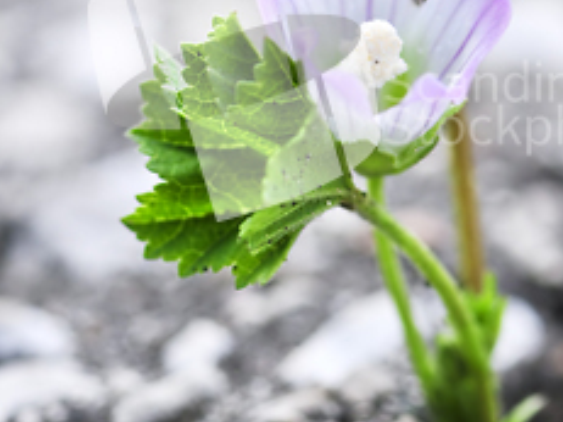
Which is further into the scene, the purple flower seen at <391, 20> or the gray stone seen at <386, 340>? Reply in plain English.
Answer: Between the gray stone seen at <386, 340> and the purple flower seen at <391, 20>, the one that lies farther from the camera is the gray stone.
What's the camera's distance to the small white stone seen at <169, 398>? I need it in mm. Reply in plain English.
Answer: From the viewpoint of this photo, the small white stone seen at <169, 398> is 122 millimeters away.
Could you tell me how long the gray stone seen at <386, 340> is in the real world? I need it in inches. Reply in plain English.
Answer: End to end, the gray stone seen at <386, 340> spans about 0.8 inches.
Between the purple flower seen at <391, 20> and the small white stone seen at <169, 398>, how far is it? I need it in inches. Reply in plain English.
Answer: Straight-line distance, the small white stone seen at <169, 398> to the purple flower seen at <391, 20>: 1.5 inches.
